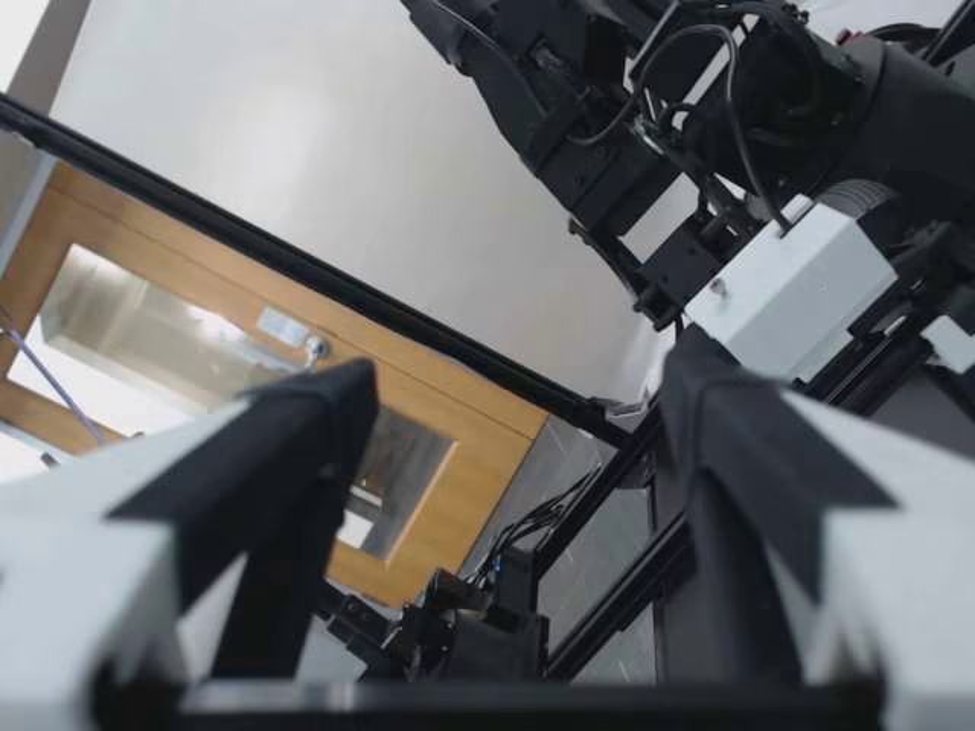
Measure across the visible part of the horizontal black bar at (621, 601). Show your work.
Real size ≈ 2.6 cm
Opposite edges: (609, 590), (636, 615)
Apparent size = √((636 - 609)² + (615 - 590)²) = 37 px
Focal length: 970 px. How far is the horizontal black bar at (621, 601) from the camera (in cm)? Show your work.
Depth = focal length × real size / apparent size = 970 × 2.6 / 37 = 68.2 cm
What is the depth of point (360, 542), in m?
4.60
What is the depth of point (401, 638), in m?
0.79
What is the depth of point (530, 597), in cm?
86.9
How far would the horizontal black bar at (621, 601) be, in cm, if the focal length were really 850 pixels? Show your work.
Depth = focal length × real size / apparent size = 850 × 2.6 / 37 = 59.7 cm
